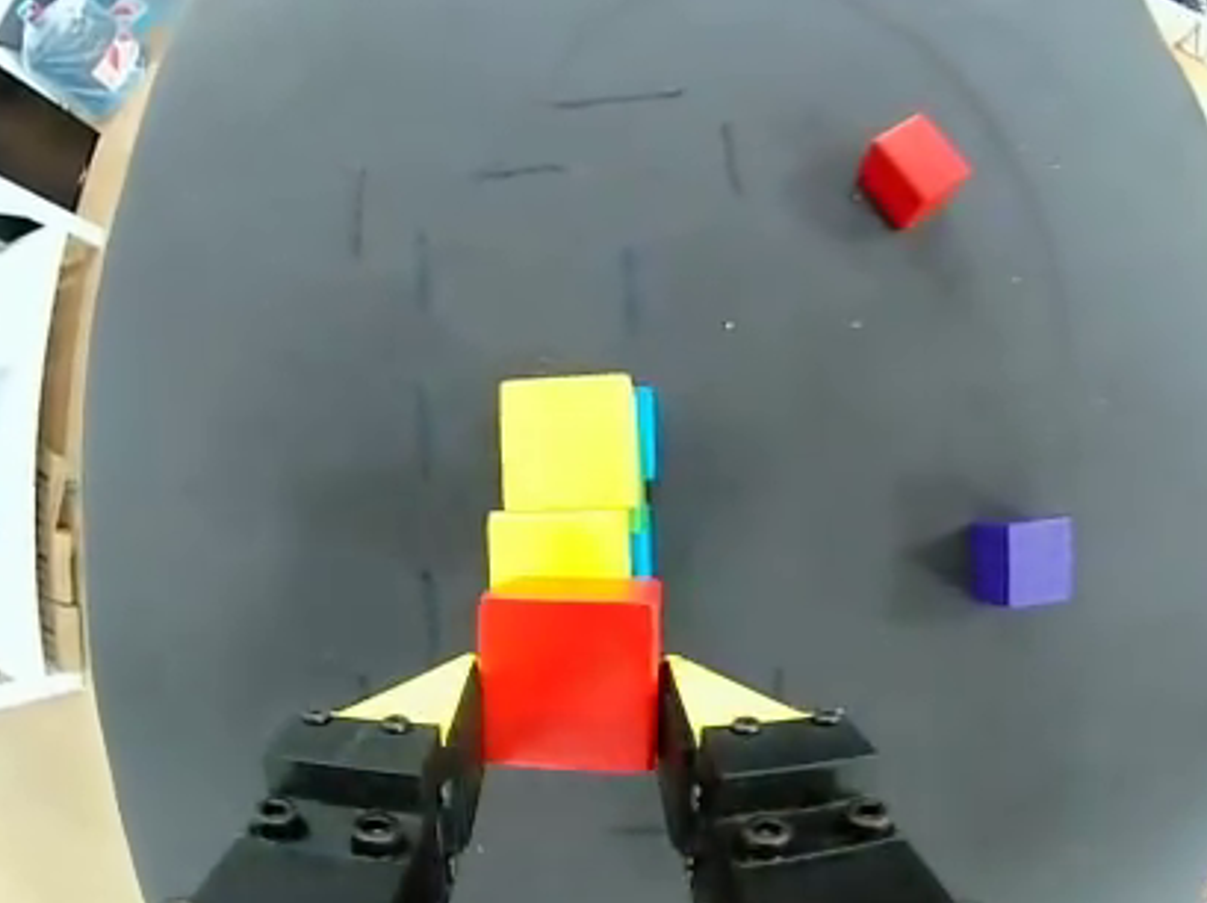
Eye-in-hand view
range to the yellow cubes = 0.14 m
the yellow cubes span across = 0.03 m
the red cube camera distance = 0.10 m
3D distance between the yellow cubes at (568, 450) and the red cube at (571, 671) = 0.05 m
